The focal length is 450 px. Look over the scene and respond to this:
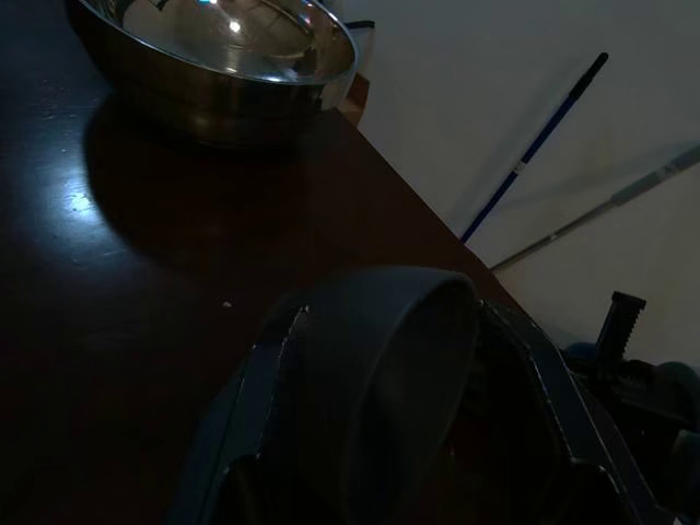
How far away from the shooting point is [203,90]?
22.4 centimetres

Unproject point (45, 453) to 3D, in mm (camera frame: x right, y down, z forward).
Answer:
(-102, 64, 147)

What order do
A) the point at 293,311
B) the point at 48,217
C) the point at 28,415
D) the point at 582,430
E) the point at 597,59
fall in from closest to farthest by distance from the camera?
the point at 582,430, the point at 293,311, the point at 28,415, the point at 48,217, the point at 597,59

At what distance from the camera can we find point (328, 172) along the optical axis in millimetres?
322

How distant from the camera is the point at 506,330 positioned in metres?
0.09

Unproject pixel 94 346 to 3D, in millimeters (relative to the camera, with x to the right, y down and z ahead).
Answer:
(-103, 34, 176)

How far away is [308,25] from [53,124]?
0.18 metres

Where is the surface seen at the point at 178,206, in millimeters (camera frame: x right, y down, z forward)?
(-95, -30, 243)

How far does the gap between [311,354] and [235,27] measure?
0.30 m

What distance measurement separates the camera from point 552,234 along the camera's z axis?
3.321 ft

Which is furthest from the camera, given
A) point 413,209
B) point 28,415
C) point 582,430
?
point 413,209

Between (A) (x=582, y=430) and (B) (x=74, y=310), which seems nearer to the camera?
(A) (x=582, y=430)

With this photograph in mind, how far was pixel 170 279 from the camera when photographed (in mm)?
210

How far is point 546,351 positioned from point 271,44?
31.0 centimetres

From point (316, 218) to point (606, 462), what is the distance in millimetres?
235

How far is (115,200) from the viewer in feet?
0.75

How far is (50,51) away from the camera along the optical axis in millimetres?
285

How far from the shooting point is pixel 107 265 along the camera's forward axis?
0.20 meters

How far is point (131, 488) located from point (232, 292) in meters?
0.09

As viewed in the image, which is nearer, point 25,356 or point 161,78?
point 25,356

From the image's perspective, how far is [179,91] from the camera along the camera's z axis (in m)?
0.22

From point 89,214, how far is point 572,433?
0.23 meters
